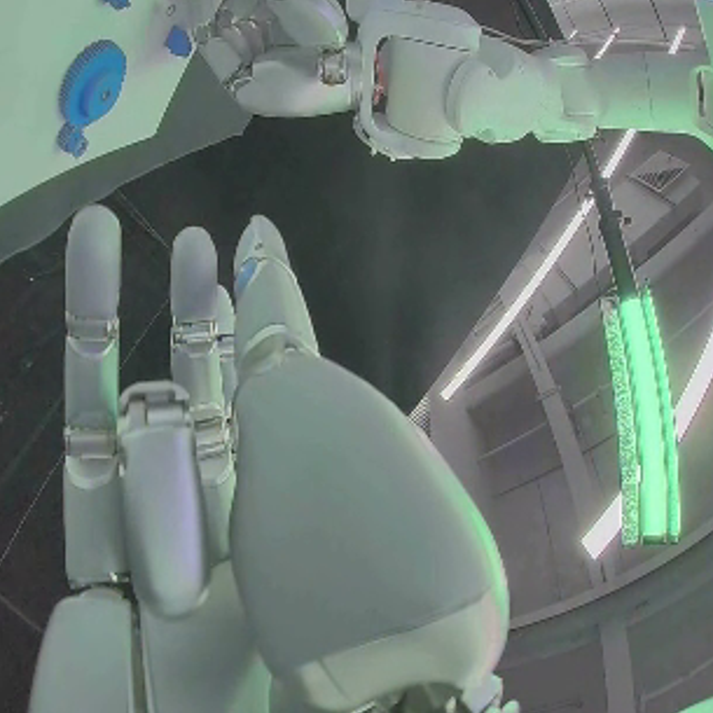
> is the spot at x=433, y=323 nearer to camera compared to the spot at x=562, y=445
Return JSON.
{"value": true}
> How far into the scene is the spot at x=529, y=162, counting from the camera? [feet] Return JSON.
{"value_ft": 3.9}
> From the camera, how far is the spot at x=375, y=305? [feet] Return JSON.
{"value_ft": 4.3}
